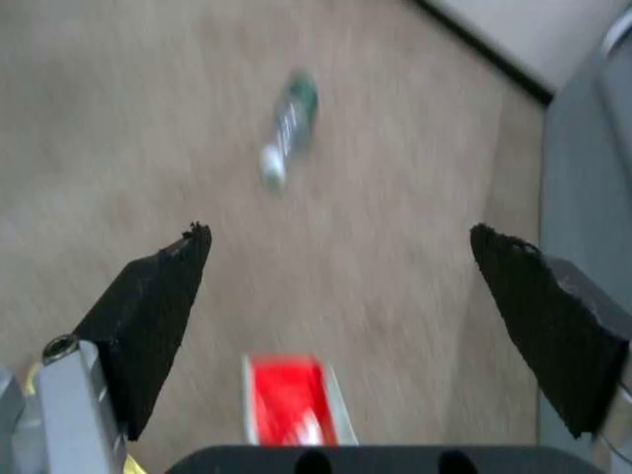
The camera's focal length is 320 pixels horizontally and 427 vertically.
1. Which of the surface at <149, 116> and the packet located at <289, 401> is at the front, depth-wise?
The packet located at <289, 401>.
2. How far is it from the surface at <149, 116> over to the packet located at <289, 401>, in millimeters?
About 351 mm.
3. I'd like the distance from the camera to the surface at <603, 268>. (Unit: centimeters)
About 40 cm.
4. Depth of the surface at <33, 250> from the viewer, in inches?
About 12 in.
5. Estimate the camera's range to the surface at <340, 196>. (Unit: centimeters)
About 50 cm.
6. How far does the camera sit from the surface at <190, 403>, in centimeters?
About 29 cm.
